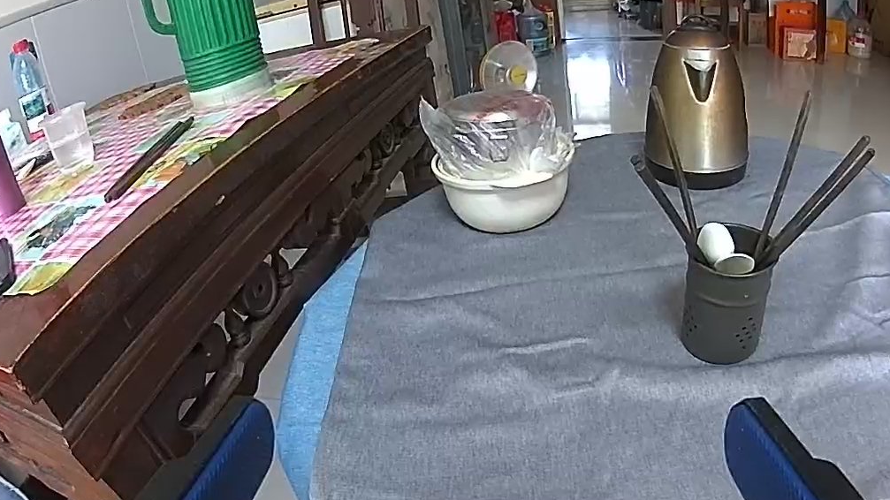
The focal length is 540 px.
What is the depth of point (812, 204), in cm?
37.7
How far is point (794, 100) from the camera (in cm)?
283.3
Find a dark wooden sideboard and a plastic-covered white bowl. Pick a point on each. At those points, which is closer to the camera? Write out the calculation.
Dark wooden sideboard: at (186, 243), depth ~ 42.1 cm
Plastic-covered white bowl: at (502, 190), depth ~ 64.4 cm
Depths: 42.1 < 64.4
Answer: dark wooden sideboard
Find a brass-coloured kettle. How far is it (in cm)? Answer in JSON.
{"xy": [699, 115], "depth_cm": 68.2}
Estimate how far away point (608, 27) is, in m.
4.65
